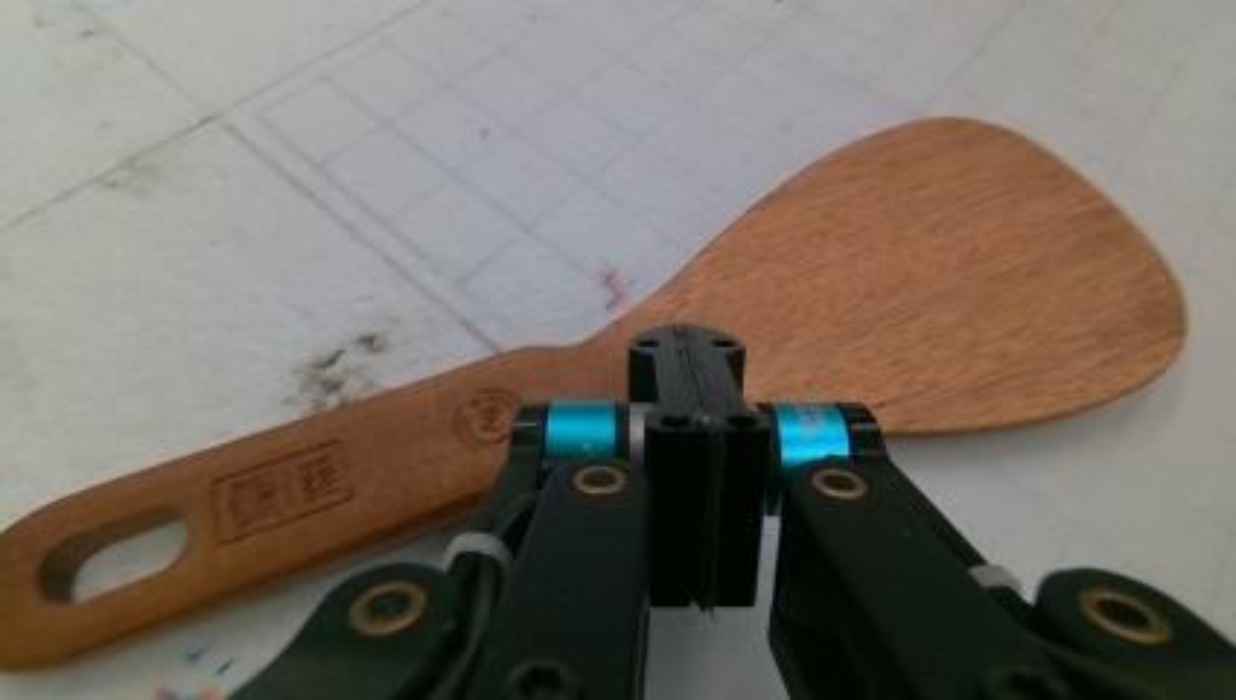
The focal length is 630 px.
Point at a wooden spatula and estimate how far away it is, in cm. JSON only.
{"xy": [934, 275], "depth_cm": 11.8}
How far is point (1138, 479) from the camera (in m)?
0.12
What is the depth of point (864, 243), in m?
0.12
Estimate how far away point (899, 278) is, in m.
0.12
